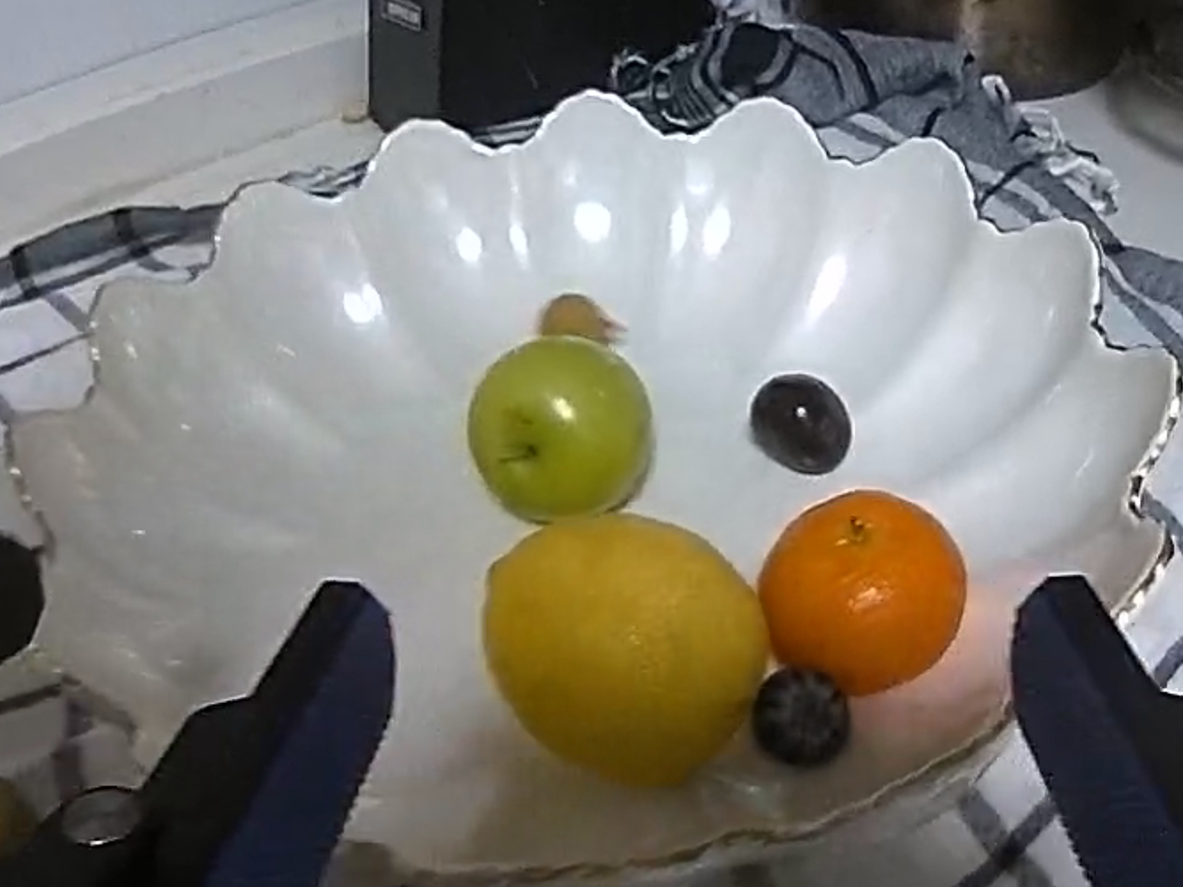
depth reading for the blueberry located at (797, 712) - 8.6 in.
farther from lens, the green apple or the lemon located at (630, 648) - The green apple.
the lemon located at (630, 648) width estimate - 2.3 in.
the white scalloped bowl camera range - 12.1 in.
